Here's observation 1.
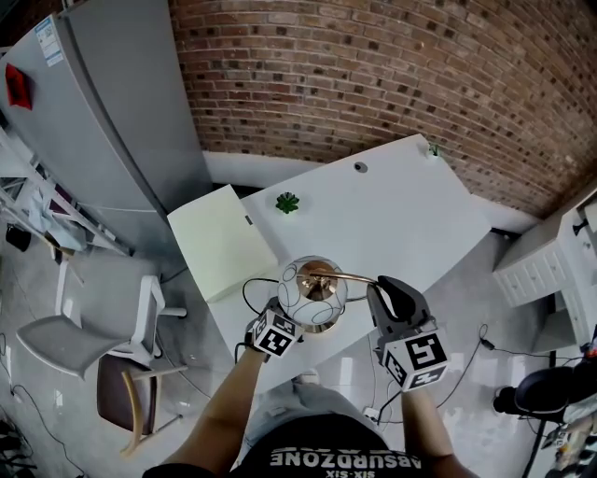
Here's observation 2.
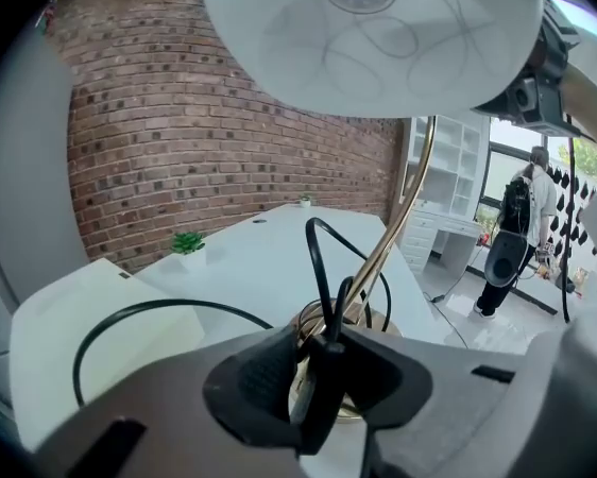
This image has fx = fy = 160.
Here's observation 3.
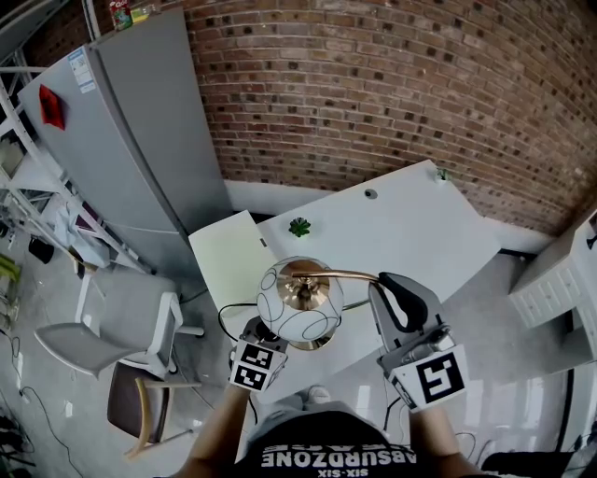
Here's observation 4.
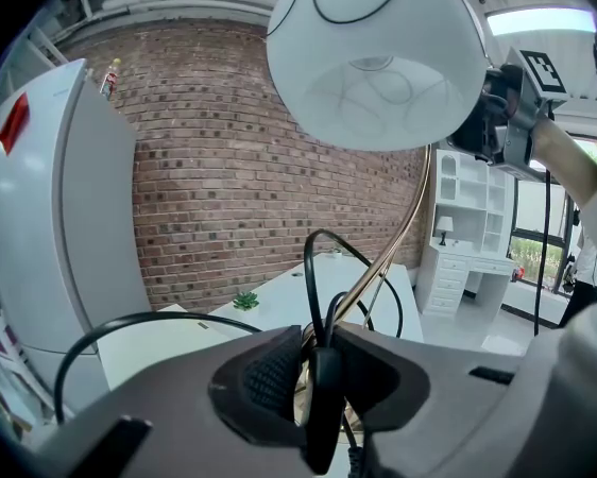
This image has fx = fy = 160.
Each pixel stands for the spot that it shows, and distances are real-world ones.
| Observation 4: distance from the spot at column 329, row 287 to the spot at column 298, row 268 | 28 cm. |
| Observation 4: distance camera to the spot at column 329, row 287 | 65 cm. |
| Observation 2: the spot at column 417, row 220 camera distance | 140 cm. |
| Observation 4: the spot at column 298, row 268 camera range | 89 cm. |
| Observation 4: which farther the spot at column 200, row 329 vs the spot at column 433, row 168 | The spot at column 433, row 168. |
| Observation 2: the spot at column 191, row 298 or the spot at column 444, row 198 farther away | The spot at column 444, row 198. |
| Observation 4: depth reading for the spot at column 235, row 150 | 87 cm. |
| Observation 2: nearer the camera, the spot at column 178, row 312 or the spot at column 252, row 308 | The spot at column 178, row 312. |
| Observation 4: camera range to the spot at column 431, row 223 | 157 cm. |
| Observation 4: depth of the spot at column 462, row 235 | 150 cm. |
